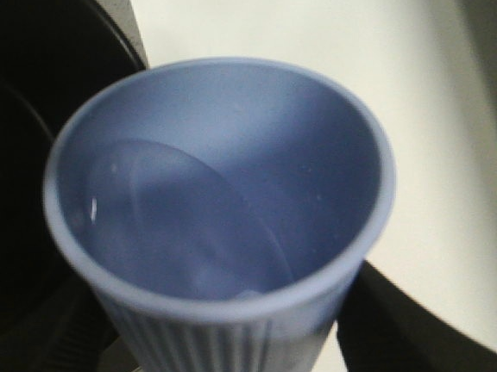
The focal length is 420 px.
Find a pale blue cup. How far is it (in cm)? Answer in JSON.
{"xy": [288, 137], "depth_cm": 14.2}
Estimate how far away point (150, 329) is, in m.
0.080
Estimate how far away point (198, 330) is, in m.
0.083
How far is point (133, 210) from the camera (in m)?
0.141
